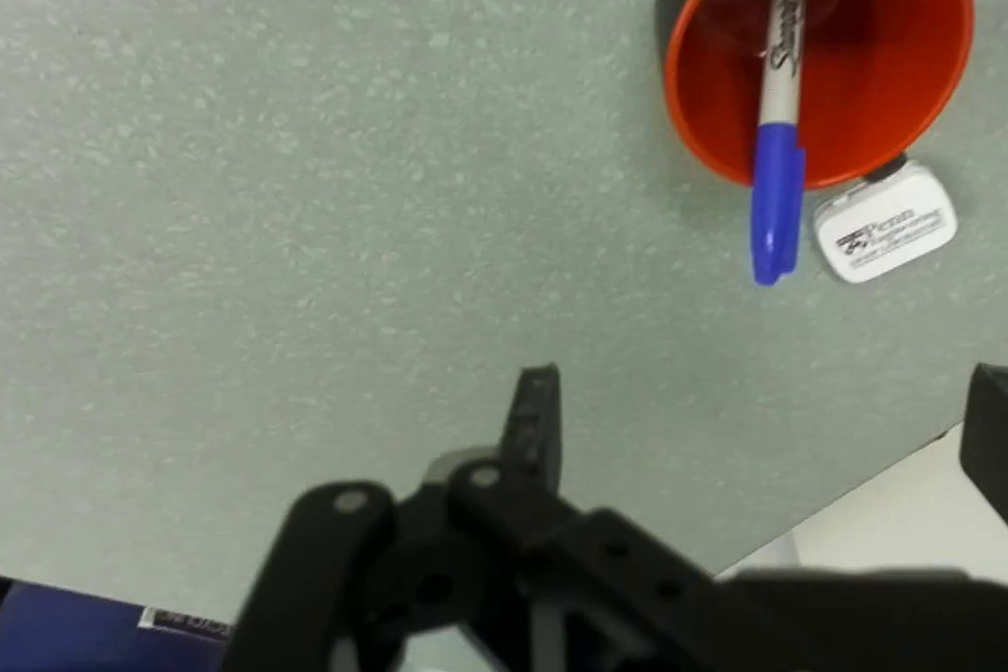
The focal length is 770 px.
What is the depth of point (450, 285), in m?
0.387
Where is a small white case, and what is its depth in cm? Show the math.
Location: (887, 224)
Edges: (822, 256), (944, 187)
Span in pixels = sqrt((944 - 822)**2 + (256 - 187)**2) = 140 px
Real span ~ 6.1 cm
Distance = focal length * real span / span in pixels = 770 * 6.1 / 140 = 33.5 cm
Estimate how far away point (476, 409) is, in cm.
45.5
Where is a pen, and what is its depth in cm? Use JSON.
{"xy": [779, 120], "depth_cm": 24.1}
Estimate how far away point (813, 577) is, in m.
0.098
